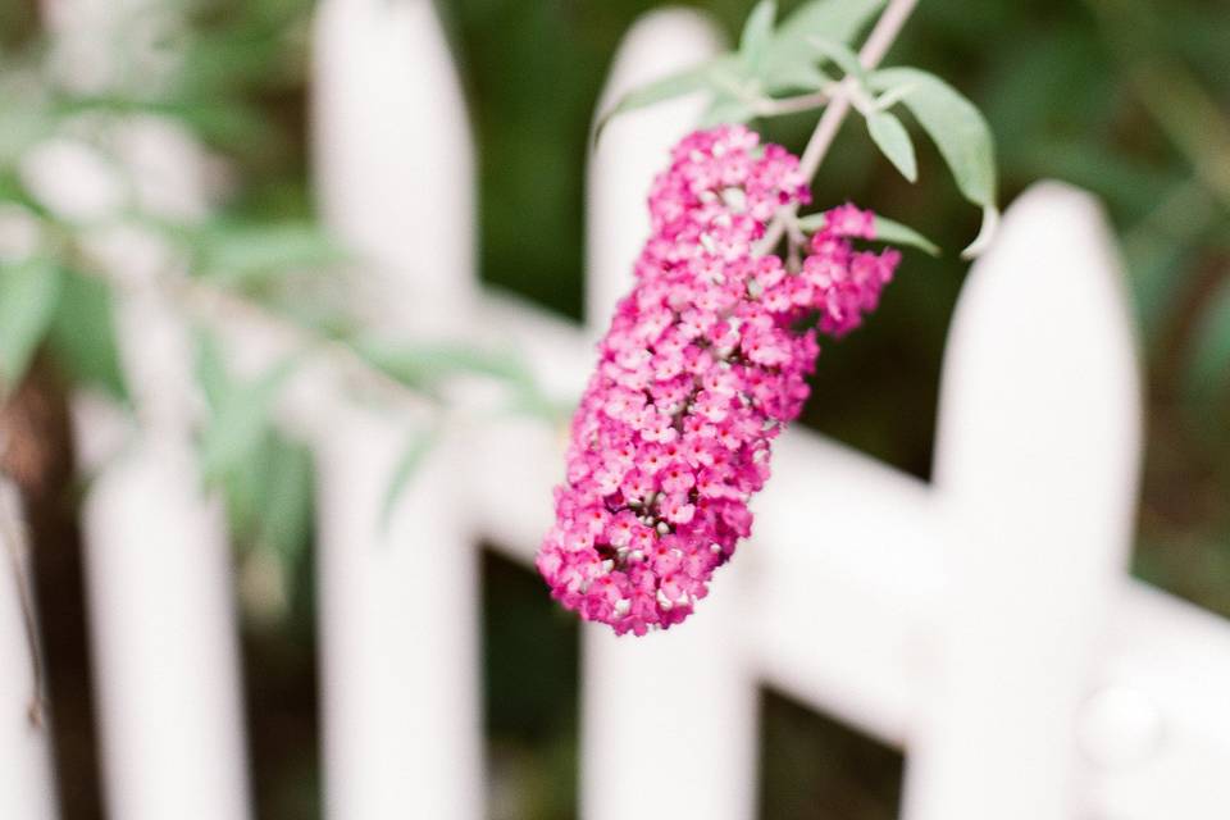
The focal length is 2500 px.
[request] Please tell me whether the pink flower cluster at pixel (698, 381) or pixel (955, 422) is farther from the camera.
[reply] pixel (955, 422)
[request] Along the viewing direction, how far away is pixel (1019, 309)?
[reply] approx. 76.5 cm
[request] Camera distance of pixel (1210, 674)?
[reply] approx. 78.1 cm
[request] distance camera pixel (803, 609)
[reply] approx. 85.8 cm
